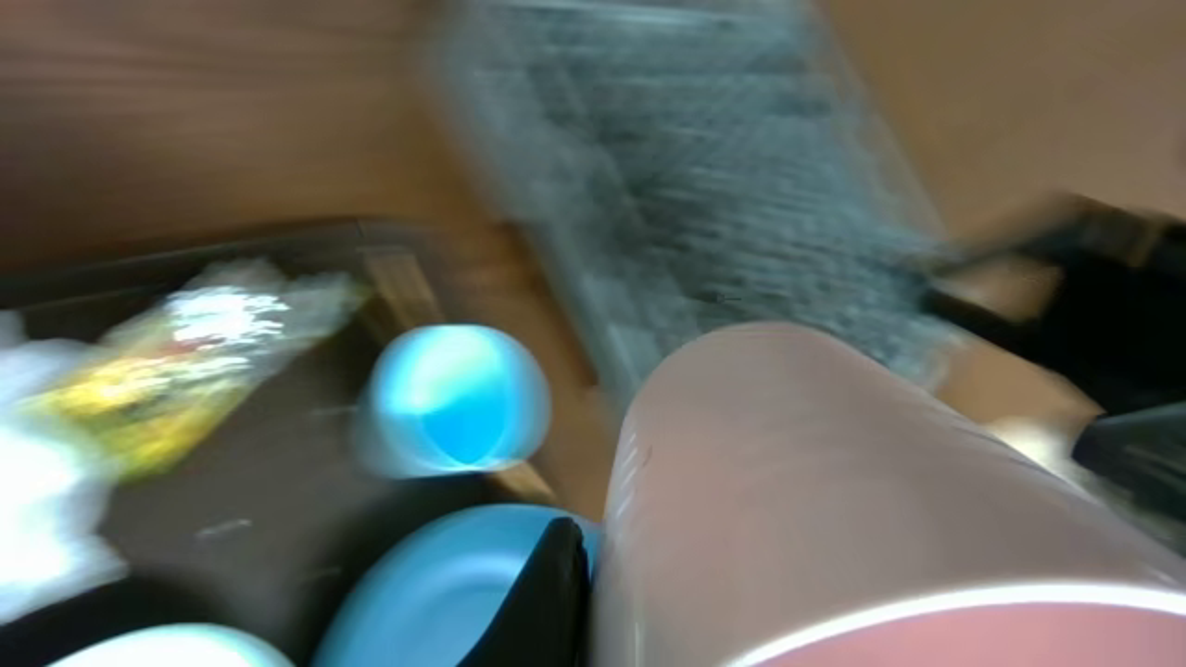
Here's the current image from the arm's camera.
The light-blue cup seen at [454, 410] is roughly 0.076 m across.
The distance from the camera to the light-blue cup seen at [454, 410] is 0.335 m.
